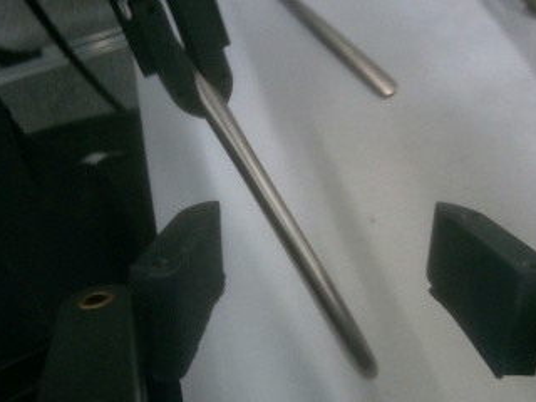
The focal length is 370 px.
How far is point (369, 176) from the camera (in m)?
0.20
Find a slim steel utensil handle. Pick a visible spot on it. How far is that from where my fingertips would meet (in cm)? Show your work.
Where the fingertips would meet: at (321, 222), depth ≈ 11.2 cm
Slim steel utensil handle: at (220, 118), depth ≈ 12.3 cm
Forward = object depth - fingertip depth = 12.3 - 11.2 = 1.1 cm
Right of the fingertips ≈ -3.3 cm
Down from the fingertips ≈ -3.5 cm
Total distance = √(forward² + right² + down²) = √(1.1² + (-3.3)² + (-3.5)²) = 4.9 cm
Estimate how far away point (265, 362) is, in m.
0.16
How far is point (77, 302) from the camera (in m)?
0.07
